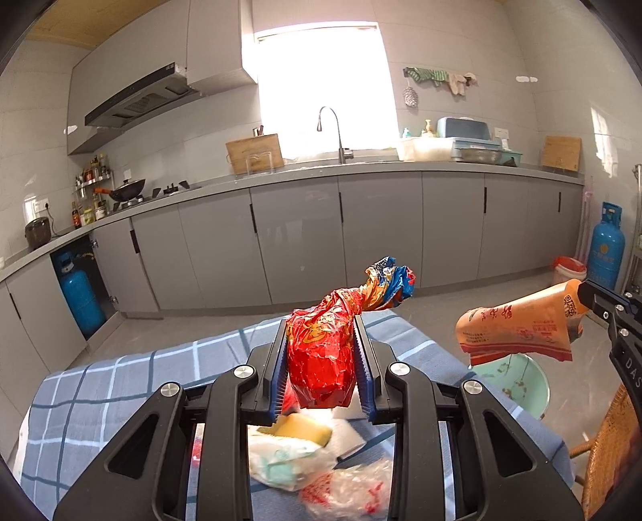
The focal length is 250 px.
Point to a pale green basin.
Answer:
(522, 385)

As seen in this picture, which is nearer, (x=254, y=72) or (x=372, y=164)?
(x=372, y=164)

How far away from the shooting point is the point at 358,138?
5.051ft

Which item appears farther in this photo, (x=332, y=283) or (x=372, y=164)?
(x=332, y=283)

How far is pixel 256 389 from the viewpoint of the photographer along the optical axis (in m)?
0.070

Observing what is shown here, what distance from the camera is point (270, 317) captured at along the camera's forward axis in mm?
1376

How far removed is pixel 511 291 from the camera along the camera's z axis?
124.1cm

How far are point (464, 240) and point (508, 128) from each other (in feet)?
4.309

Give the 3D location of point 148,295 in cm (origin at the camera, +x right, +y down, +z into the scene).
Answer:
(-113.0, 21.8, 136.9)

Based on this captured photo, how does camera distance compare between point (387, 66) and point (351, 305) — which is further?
point (387, 66)

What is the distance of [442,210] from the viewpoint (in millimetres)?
1164

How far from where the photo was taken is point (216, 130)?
1.506m

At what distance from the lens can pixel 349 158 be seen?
59.04 inches

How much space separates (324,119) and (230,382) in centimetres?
164.7

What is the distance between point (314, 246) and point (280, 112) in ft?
3.311

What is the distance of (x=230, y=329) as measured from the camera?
1.321 meters

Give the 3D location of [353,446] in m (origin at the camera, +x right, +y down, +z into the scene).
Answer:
(0.041, 0.215, 0.231)

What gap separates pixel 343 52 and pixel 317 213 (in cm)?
128.8
